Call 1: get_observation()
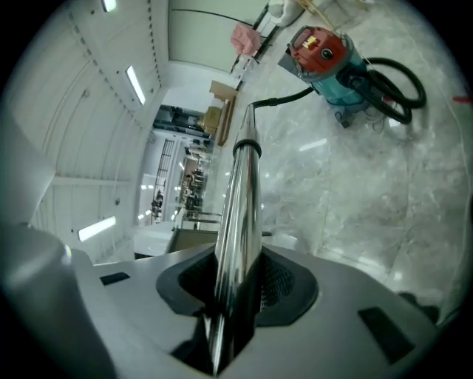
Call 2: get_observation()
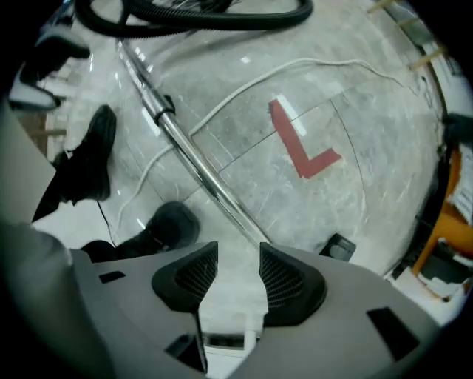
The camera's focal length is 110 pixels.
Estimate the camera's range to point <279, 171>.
Approximately 18.7 centimetres
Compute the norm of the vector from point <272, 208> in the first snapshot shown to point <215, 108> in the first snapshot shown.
Approximately 486.8 centimetres
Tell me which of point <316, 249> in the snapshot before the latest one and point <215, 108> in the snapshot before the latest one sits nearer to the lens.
Point <316, 249> in the snapshot before the latest one
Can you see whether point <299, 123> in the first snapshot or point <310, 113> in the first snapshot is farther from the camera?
Point <299, 123> in the first snapshot
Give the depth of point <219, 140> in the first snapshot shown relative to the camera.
Approximately 362.0 centimetres
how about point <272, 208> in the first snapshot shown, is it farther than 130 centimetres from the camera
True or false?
False
